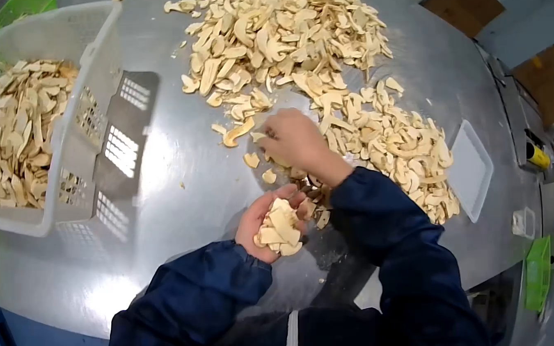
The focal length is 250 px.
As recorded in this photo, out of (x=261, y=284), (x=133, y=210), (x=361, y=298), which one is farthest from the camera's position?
(x=361, y=298)

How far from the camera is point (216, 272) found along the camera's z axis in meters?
0.316

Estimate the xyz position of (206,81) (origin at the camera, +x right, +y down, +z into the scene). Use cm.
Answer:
(-12.9, -17.1, 43.2)

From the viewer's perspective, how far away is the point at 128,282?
33.7 cm

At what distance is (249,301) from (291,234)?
116 mm

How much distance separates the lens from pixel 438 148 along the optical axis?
52.8cm

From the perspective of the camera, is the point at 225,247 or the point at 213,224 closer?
the point at 225,247

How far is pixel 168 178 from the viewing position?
0.392 m

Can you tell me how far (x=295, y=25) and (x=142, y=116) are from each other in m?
0.361

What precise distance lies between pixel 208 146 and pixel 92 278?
1.041 ft

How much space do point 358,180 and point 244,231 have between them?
17.9cm

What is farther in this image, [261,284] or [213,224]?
[213,224]

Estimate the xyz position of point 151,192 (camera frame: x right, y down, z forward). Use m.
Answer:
(-0.206, 0.029, 0.380)

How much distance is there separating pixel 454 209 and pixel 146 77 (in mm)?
785

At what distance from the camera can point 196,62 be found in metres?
0.433

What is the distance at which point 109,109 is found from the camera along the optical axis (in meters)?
0.389

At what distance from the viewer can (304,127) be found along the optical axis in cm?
37.3

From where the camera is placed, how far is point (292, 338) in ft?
0.752

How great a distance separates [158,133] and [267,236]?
0.258 m

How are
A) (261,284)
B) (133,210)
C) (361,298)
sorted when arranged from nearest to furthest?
1. (261,284)
2. (133,210)
3. (361,298)

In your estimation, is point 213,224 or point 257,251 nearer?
point 257,251

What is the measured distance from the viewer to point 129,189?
0.371 m

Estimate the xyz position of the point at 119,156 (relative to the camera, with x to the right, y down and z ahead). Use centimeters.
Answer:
(-27.3, -3.3, 37.8)
